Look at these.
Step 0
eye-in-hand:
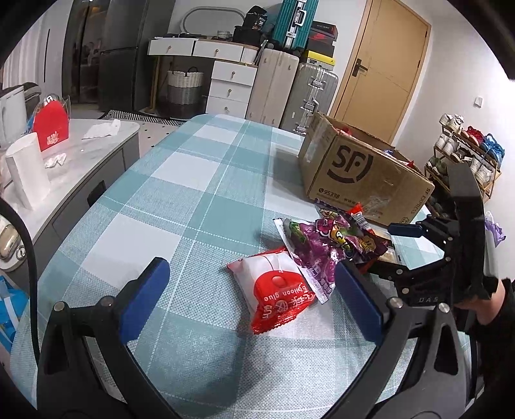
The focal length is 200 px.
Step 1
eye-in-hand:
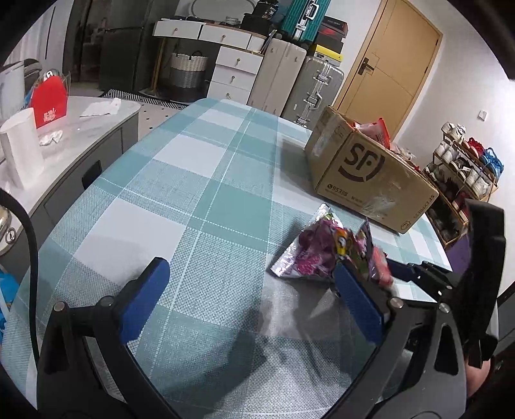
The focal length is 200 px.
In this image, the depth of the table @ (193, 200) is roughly 21.8 centimeters.
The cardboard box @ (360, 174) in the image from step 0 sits 26.1 centimeters from the camera.
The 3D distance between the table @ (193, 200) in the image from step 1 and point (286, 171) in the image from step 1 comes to 17.7 centimeters.
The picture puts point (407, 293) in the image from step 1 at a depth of 20.6 centimeters.
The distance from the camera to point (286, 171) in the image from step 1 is 33.3 centimeters.
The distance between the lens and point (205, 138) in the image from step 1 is 32.7 centimeters.
